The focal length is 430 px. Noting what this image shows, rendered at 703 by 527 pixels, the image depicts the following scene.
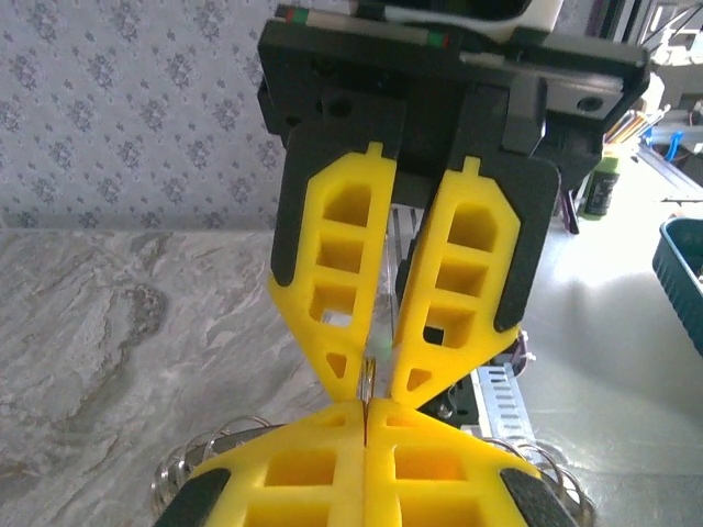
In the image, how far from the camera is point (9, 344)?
506 mm

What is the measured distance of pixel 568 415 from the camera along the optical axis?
427 millimetres

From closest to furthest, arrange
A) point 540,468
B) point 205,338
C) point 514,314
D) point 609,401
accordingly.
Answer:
1. point 514,314
2. point 540,468
3. point 609,401
4. point 205,338

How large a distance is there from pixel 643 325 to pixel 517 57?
53.1 cm

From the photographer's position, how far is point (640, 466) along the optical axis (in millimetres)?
385

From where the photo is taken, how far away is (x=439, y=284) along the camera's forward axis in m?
0.107

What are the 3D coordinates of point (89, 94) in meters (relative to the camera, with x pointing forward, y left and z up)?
(0.651, 0.408, 0.259)

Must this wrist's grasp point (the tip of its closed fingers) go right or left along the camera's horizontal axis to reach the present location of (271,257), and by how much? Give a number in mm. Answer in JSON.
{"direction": "left", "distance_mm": 21}

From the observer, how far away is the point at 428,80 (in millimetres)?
101

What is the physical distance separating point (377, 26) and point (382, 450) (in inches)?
3.75

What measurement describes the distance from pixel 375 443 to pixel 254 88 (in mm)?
659

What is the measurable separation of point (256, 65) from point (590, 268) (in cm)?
56.2

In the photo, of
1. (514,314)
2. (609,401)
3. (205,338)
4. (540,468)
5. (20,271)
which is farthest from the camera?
(20,271)

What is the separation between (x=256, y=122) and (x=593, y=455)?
614mm

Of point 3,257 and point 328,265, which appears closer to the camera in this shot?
point 328,265

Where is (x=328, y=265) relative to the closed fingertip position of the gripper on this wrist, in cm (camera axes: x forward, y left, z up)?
(1.7, 0.8, 3.5)

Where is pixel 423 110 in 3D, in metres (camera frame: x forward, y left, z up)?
(0.110, -0.017, 0.039)

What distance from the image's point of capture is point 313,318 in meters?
0.101

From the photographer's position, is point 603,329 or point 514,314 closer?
point 514,314

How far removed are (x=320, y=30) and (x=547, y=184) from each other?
0.065 m

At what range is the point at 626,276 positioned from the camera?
59.5 centimetres

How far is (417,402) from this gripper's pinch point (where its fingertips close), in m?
0.016

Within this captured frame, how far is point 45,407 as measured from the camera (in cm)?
43.7

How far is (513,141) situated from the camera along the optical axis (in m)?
0.097

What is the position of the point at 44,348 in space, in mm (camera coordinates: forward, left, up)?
(499, 366, -99)

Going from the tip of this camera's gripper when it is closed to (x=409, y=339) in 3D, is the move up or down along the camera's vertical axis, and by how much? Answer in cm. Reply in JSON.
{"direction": "up", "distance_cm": 1.8}
